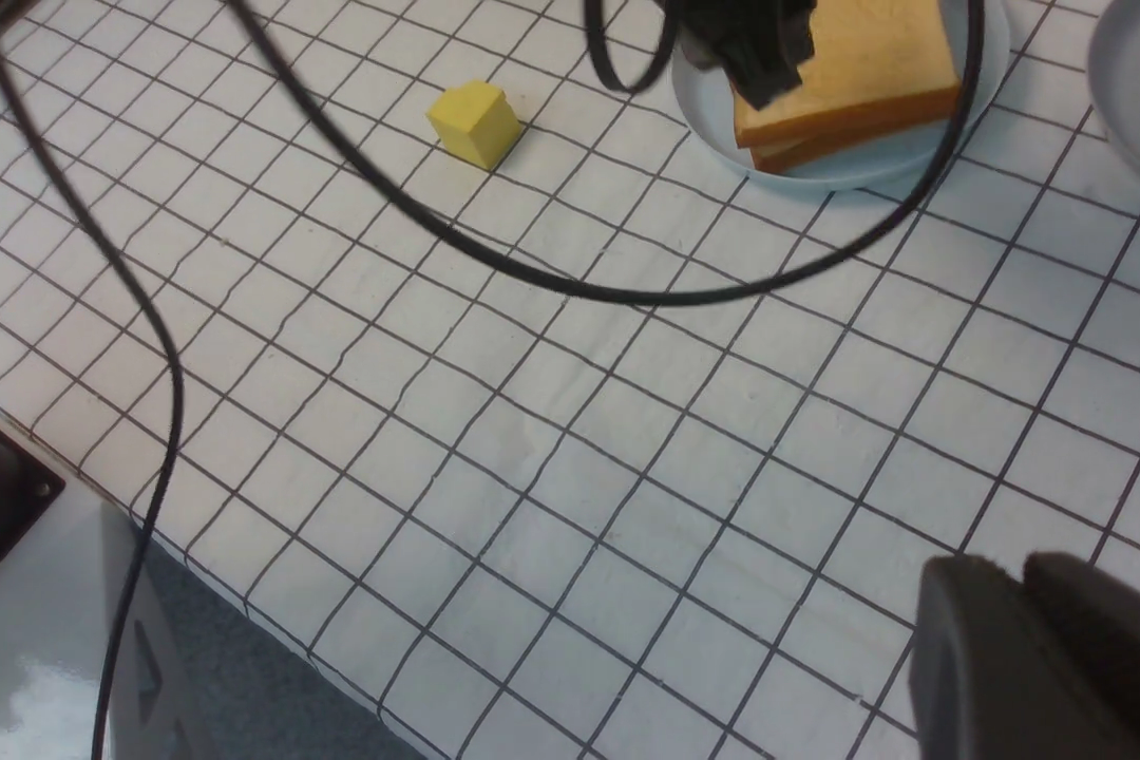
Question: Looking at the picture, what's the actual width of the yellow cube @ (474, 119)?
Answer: Roughly 4.9 cm.

